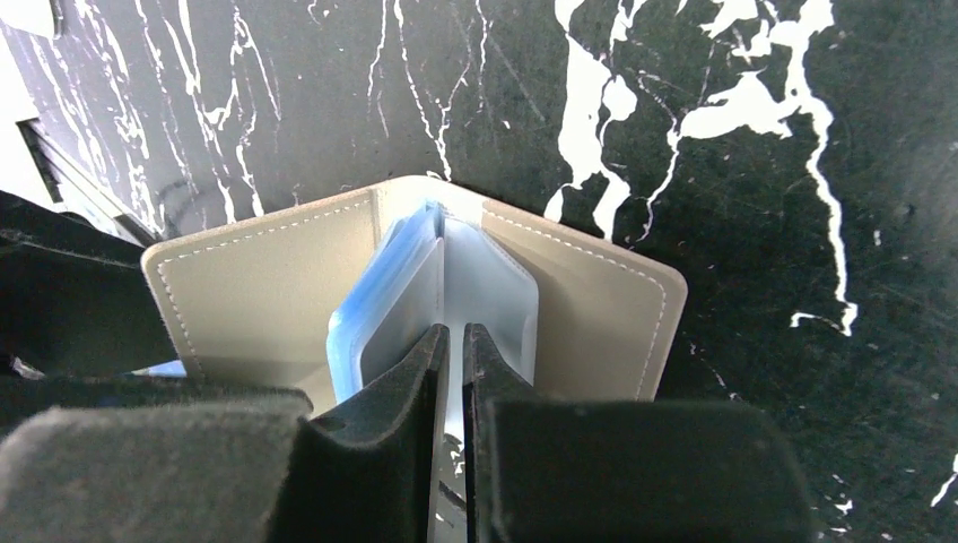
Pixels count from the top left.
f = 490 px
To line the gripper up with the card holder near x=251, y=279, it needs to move 5.1 cm left.
